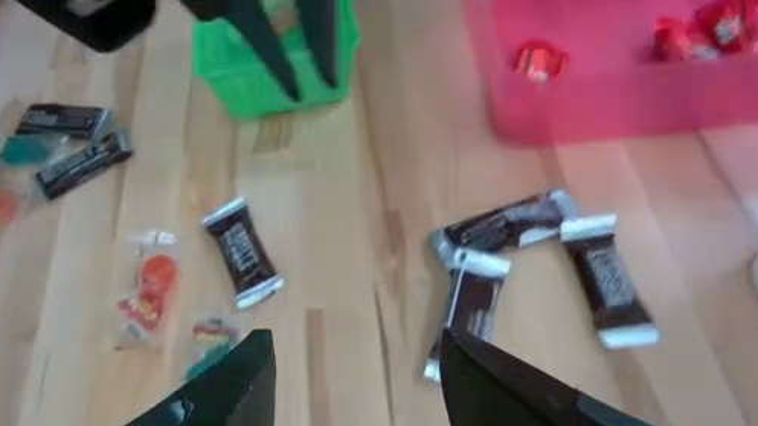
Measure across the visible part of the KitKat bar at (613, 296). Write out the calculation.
Actual size ≈ 7.8 cm
Endpoints: (584, 217), (632, 346)
Apparent size = √((632 - 584)² + (346 - 217)²) = 138 px
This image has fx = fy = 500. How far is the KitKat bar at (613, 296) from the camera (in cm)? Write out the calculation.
Distance from the camera = focal length × actual size / apparent size = 500 × 7.8 / 138 = 28.3 cm
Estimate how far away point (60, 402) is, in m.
0.297
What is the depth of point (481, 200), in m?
0.320
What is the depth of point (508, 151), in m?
0.334
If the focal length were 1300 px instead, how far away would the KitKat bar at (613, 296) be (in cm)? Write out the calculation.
Distance from the camera = focal length × actual size / apparent size = 1300 × 7.8 / 138 = 73.5 cm
